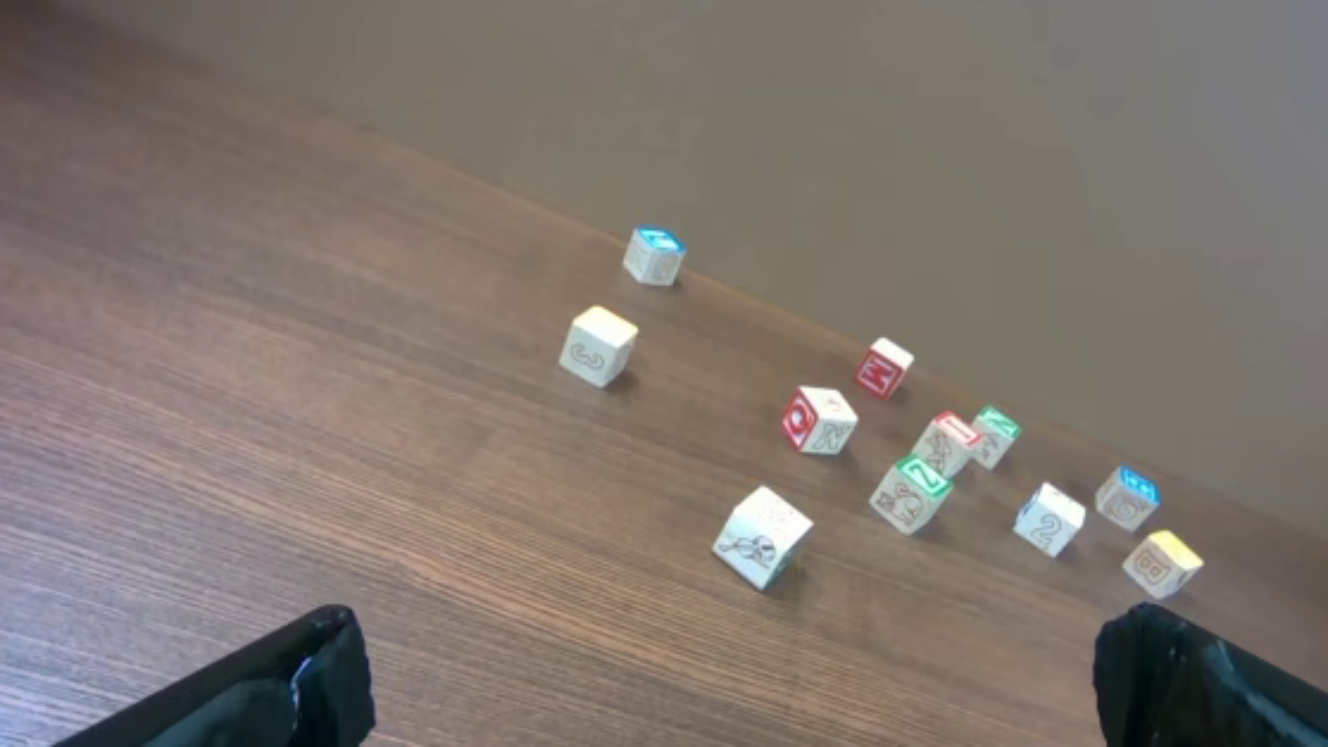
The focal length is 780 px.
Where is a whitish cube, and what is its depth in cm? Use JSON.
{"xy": [1048, 522], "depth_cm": 48.4}
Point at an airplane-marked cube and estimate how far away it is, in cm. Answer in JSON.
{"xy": [762, 536], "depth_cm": 35.0}
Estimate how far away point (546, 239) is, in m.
0.561
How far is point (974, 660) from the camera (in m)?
0.378
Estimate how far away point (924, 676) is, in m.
0.354
